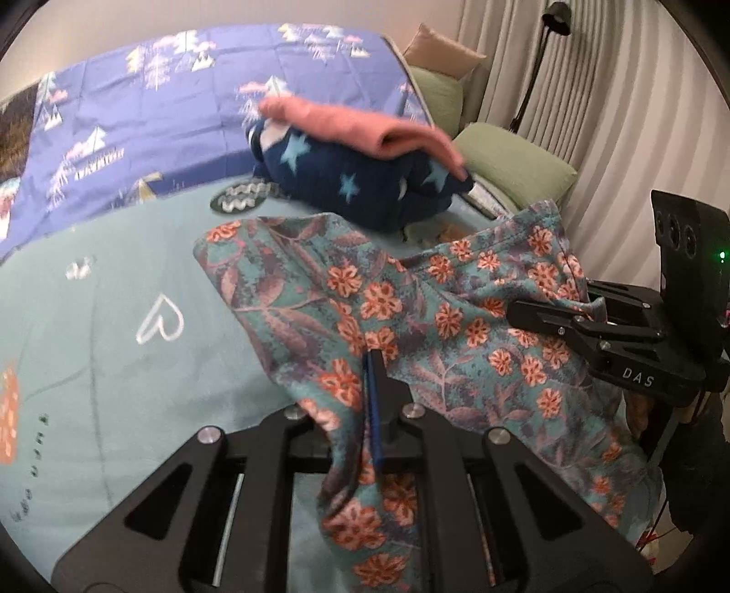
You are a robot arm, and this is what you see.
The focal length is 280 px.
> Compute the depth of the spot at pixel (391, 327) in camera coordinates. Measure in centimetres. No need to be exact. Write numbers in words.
thirteen centimetres
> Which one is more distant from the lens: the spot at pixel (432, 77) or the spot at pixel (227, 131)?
the spot at pixel (432, 77)
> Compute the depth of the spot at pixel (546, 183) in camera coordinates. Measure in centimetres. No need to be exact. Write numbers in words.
seventy-eight centimetres
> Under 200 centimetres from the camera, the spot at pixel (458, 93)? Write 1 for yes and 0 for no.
1
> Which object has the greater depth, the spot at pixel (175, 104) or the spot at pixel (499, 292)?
the spot at pixel (175, 104)
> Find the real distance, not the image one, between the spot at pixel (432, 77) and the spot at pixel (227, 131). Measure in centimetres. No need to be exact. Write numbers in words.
ninety-seven centimetres
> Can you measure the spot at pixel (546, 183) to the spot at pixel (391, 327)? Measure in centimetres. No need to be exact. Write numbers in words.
one hundred one centimetres
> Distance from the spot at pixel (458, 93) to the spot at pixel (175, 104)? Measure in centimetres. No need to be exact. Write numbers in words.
one hundred twenty-three centimetres
